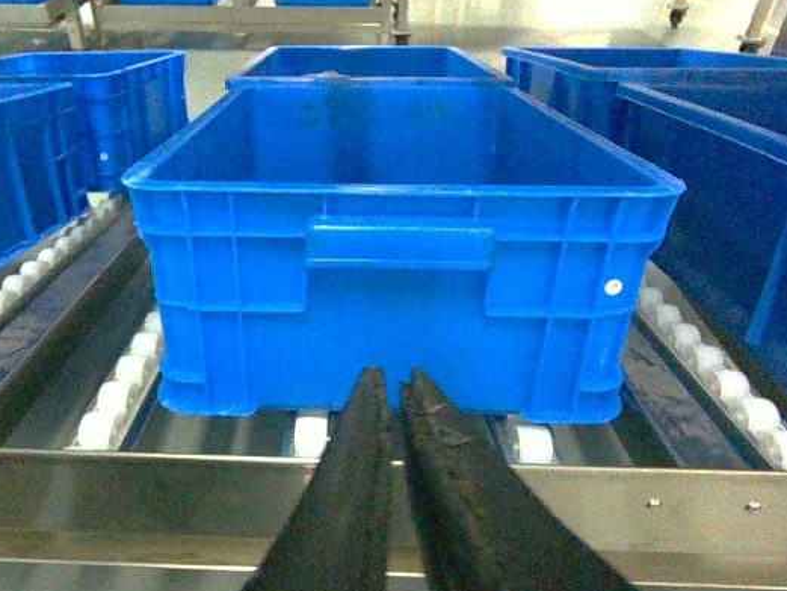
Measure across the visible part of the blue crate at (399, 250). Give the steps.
Physical size: about 29.1 cm
Edge pixels: (148, 245), (648, 255)
Size in the image = sqrt((648 - 148)^2 + (255 - 245)^2) = 500 px
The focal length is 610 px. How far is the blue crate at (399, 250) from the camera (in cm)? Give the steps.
Distance = focal length * physical size / size in the image = 610 * 29.1 / 500 = 35.5 cm
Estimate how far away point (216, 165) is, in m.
0.55
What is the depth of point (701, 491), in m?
0.35
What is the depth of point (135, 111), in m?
0.88
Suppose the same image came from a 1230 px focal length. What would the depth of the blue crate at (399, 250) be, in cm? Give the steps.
Distance = focal length * physical size / size in the image = 1230 * 29.1 / 500 = 71.6 cm
